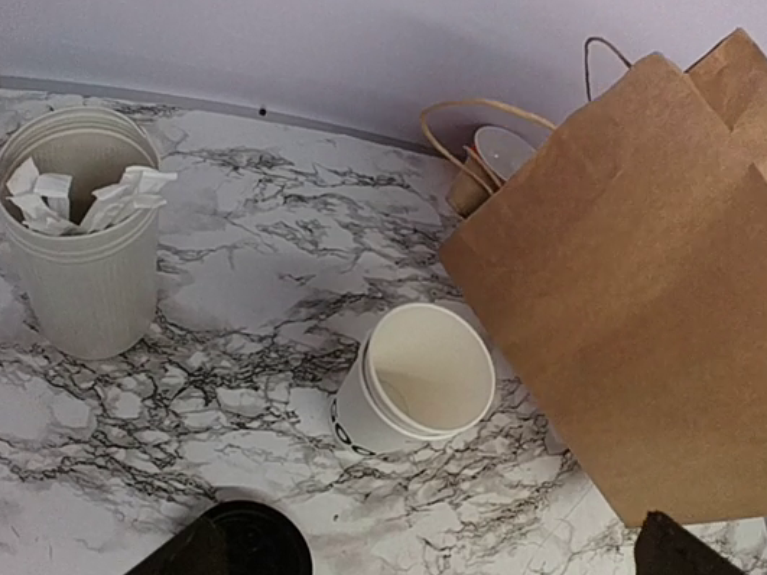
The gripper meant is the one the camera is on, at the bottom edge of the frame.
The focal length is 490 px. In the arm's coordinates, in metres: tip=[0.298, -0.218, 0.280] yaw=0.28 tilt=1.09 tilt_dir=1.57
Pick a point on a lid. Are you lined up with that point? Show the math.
Lid: at (269, 564)
Where the gripper would land if lowered vertically: (251, 564)
Offset right in the picture ≈ 0.012 m
Offset up in the picture ≈ 0.002 m
Picture right, in the arm's axes = (cos(yaw), sin(yaw)) = (cos(0.28), sin(0.28)) = (0.961, 0.276)
Picture up, in the arm's axes = (-sin(yaw), cos(yaw)) = (-0.276, 0.961)
Move = offset right · picture right + offset up · picture up = 0.012 · (0.961, 0.276) + 0.002 · (-0.276, 0.961) = (0.011, 0.005) m
Goal = tip + move = (0.298, -0.218) + (0.011, 0.005) = (0.309, -0.213) m
Length of the move = √(0.011² + 0.005²) = 0.012 m
Lined up (within 0.02 m)? 0.012 < 0.02, so yes
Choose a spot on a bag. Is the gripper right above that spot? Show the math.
Bag: at (655, 275)
Where the gripper would land if lowered vertically: (251, 564)
Offset right in the picture ≈ 0.200 m
Offset up in the picture ≈ 0.170 m
Picture right, in the arm's axes = (cos(yaw), sin(yaw)) = (cos(0.28), sin(0.28)) = (0.961, 0.276)
Picture up, in the arm's axes = (-sin(yaw), cos(yaw)) = (-0.276, 0.961)
Move = offset right · picture right + offset up · picture up = 0.200 · (0.961, 0.276) + 0.170 · (-0.276, 0.961) = (0.145, 0.219) m
Goal = tip + move = (0.298, -0.218) + (0.145, 0.219) = (0.443, 0.001) m
Length of the move = √(0.145² + 0.219²) = 0.263 m
Lined up (within 0.02 m)? 0.263 ≥ 0.02, so no
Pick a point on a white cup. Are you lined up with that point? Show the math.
White cup: at (421, 380)
Where the gripper would land if lowered vertically: (251, 564)
Offset right in the picture ≈ 0.105 m
Offset up in the picture ≈ 0.146 m
Picture right, in the arm's axes = (cos(yaw), sin(yaw)) = (cos(0.28), sin(0.28)) = (0.961, 0.276)
Picture up, in the arm's axes = (-sin(yaw), cos(yaw)) = (-0.276, 0.961)
Move = offset right · picture right + offset up · picture up = 0.105 · (0.961, 0.276) + 0.146 · (-0.276, 0.961) = (0.061, 0.169) m
Goal = tip + move = (0.298, -0.218) + (0.061, 0.169) = (0.359, -0.049) m
Length of the move = √(0.061² + 0.169²) = 0.180 m
Lined up (within 0.02 m)? 0.180 ≥ 0.02, so no
